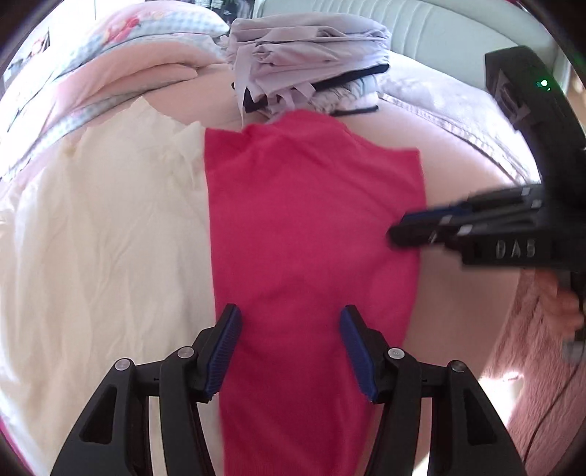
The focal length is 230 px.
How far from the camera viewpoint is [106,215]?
0.506ft

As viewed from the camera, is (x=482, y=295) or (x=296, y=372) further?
(x=482, y=295)

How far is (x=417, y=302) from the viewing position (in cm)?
13.9

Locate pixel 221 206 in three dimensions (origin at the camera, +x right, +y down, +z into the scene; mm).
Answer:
(-52, -33, 163)

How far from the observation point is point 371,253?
0.479 ft

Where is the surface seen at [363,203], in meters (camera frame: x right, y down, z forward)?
(0.056, -0.037, 0.166)

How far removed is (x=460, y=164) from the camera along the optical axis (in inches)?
10.15

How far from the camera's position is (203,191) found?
0.566 ft

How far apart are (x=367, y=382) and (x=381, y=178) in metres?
0.162

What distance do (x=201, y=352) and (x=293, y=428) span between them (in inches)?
2.90

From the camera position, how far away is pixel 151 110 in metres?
0.300

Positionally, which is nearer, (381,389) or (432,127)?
(381,389)

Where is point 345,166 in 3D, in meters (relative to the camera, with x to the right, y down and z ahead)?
(0.046, -0.071, 0.180)

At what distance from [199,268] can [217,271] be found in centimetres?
1.3

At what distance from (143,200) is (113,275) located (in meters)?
0.075

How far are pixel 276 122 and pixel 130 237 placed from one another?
0.622 feet

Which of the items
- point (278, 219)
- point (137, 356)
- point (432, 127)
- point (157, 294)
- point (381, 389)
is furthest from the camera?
point (432, 127)

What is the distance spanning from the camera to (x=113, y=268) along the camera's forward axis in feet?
0.419

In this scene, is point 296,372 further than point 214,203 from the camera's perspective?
No

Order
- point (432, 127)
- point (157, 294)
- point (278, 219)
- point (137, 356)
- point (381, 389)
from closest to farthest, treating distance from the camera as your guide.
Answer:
1. point (381, 389)
2. point (137, 356)
3. point (157, 294)
4. point (278, 219)
5. point (432, 127)

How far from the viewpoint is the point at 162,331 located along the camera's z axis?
0.110m

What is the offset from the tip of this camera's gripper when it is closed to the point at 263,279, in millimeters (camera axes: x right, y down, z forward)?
(-16, -18, 5)

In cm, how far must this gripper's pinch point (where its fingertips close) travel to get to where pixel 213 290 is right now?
4.8

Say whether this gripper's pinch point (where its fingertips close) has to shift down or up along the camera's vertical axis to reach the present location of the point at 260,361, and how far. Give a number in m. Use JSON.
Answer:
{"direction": "down", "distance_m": 0.024}

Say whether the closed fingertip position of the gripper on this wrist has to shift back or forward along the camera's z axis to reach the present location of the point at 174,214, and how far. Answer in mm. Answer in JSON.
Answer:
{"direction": "forward", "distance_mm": 30}

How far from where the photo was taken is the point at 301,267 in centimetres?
14.1

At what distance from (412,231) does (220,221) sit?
0.435ft
